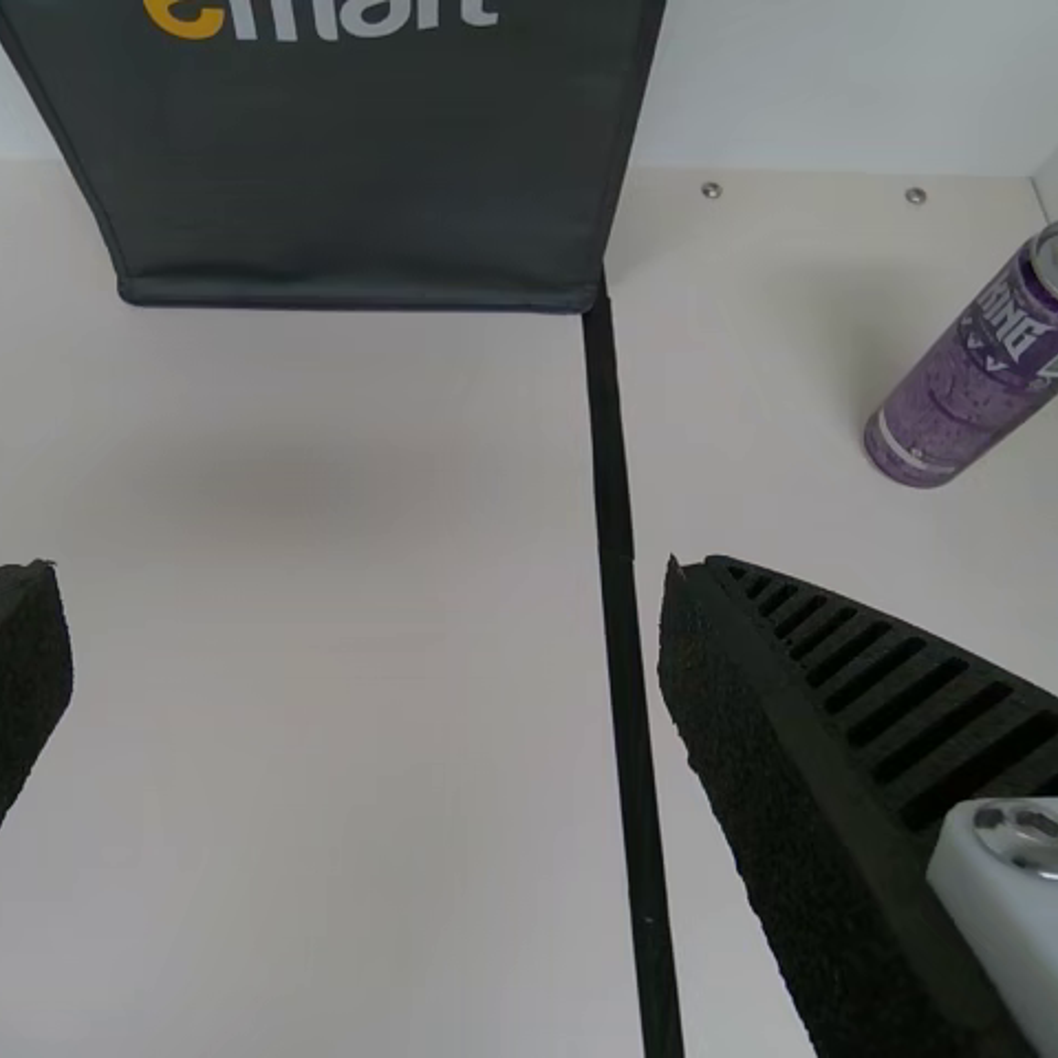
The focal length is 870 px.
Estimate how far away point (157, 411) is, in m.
0.506
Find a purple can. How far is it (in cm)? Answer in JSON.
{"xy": [999, 355], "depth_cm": 39.2}
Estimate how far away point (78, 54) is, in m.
0.391
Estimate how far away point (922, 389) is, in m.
0.445
